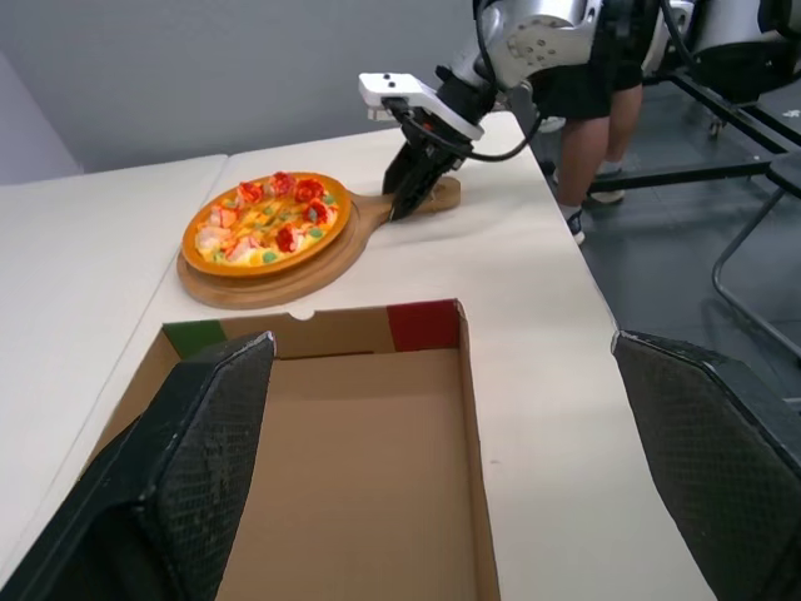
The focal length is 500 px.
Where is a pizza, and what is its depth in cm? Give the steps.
Location: (265, 222)
Endpoints: (194, 247), (338, 195)
Size in the image = √((338 - 194)² + (247 - 195)²) = 153 px
Physical size ≈ 15.0 cm
Depth = focal length × physical size / size in the image = 500 × 15.0 / 153 = 49.0 cm
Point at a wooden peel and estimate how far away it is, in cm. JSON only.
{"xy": [223, 293], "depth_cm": 45.5}
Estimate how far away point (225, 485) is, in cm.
7.3
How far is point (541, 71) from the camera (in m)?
0.39
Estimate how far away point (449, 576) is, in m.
0.24
